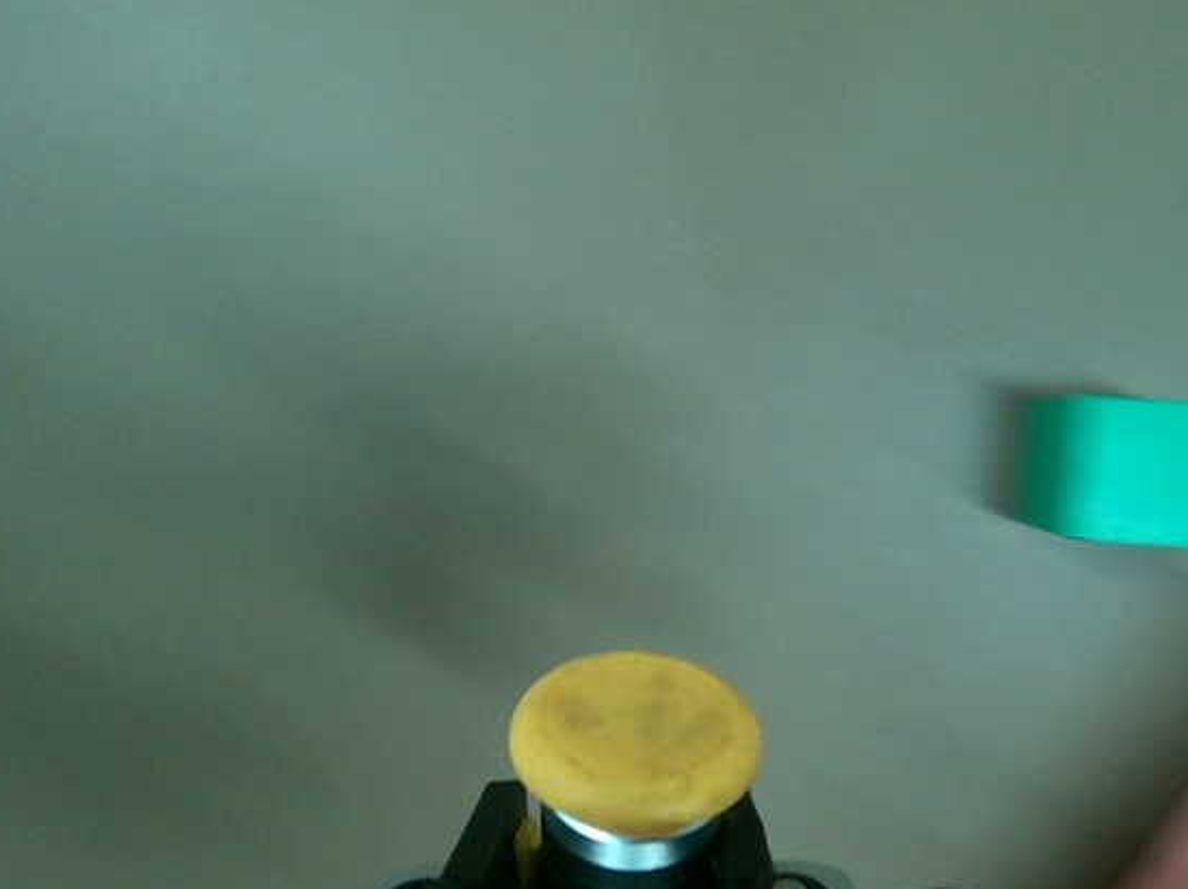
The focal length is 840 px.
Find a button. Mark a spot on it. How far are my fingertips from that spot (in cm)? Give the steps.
Where the fingertips would meet: pixel (618, 822), depth ≈ 16.4 cm
Button: pixel (635, 745), depth ≈ 13.0 cm
Forward = object depth − fingertip depth = 13.0 − 16.4 = -3.4 cm
Right of the fingertips ≈ 0.5 cm
Down from the fingertips ≈ -2.4 cm
Distance = √(forward² + right² + down²) = √((-3.4)² + 0.5² + (-2.4)²) = 4.2 cm
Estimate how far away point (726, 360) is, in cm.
32.5
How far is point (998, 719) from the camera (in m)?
0.336
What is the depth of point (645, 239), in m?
0.320
